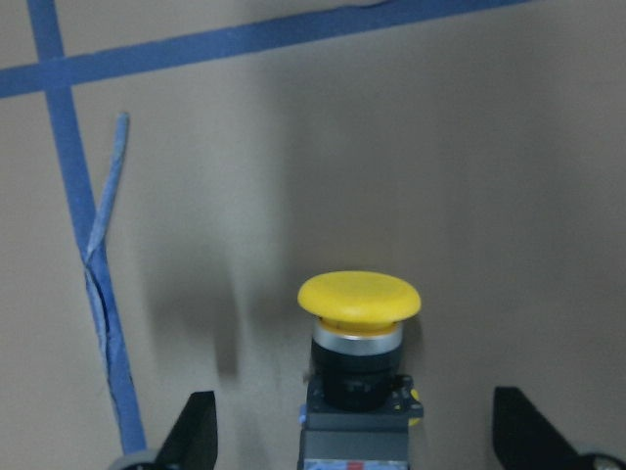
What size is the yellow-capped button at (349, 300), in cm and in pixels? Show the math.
Real size ~ 3.9 cm
Endpoints: (298, 300), (420, 300)
Size in the image = 420 - 298 = 122 px
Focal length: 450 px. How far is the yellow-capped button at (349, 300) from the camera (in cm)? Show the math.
Distance from the camera = focal length * real size / size in the image = 450 * 3.9 / 122 = 14.4 cm
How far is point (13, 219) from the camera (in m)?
0.175
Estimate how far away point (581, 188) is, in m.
0.168
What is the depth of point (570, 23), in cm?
16.2
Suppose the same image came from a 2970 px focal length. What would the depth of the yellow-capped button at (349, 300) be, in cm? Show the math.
Distance from the camera = focal length * real size / size in the image = 2970 * 3.9 / 122 = 94.9 cm
